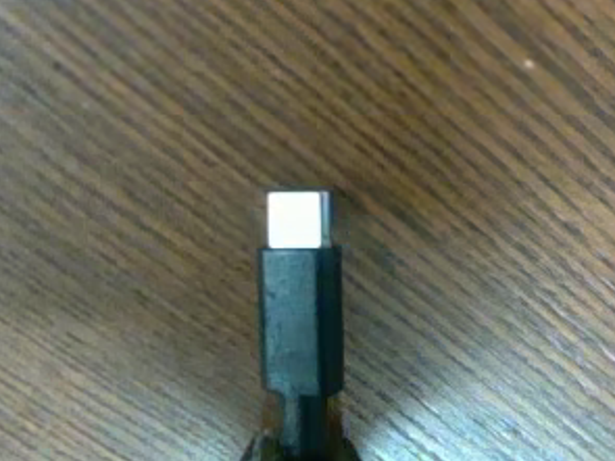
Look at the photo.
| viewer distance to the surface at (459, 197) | 86 mm. |
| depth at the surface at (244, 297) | 90 mm. |
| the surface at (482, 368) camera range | 93 mm. |
